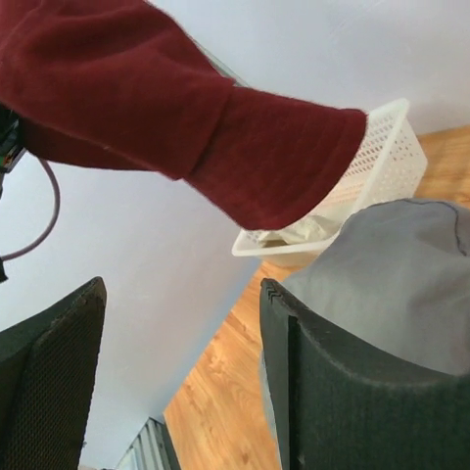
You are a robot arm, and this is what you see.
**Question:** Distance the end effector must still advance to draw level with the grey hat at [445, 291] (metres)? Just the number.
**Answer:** 0.017

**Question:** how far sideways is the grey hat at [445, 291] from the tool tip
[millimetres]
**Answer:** right 112

